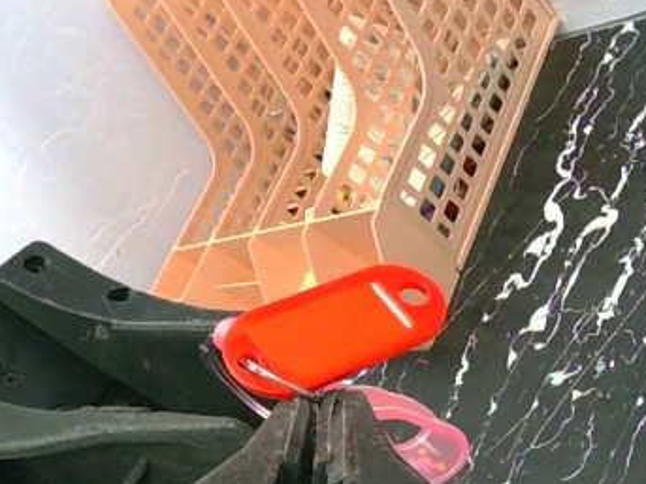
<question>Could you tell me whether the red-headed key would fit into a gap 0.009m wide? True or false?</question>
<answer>false</answer>
